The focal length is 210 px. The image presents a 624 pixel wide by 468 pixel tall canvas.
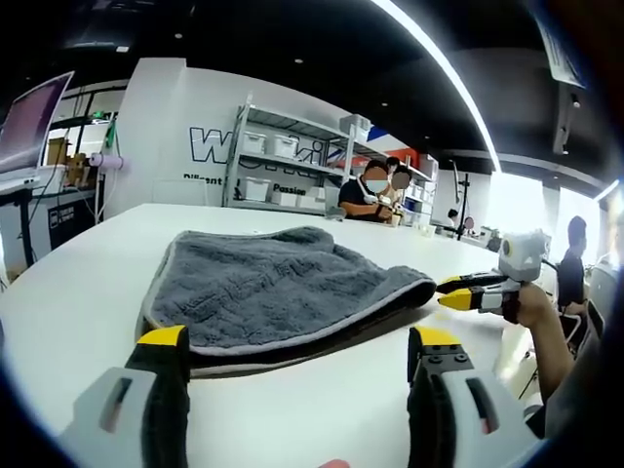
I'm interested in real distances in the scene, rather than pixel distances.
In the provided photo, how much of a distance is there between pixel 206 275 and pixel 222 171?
2.901 metres

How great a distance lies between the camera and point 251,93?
2.023m

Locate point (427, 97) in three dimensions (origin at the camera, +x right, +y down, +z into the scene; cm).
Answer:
(220.7, -255.6, 268.3)

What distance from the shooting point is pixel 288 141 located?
2.390 meters

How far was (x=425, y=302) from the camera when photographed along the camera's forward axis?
265 mm

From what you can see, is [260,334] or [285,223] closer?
[260,334]

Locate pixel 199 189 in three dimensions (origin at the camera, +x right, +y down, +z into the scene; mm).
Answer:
(-1528, -657, 2564)

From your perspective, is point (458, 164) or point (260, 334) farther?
point (458, 164)

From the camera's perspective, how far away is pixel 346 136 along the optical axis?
3.018m

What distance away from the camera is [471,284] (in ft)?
0.848

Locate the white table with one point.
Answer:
(88, 313)

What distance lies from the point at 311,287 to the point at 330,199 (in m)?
1.908

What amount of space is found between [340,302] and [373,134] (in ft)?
16.889

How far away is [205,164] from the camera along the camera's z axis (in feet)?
8.376

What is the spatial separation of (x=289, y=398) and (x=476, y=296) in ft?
0.916

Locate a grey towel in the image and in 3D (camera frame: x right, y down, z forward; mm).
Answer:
(273, 283), at (-45, 60, 260)

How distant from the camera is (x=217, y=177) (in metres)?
2.707

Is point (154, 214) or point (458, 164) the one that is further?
point (458, 164)

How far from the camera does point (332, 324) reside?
0.184 metres
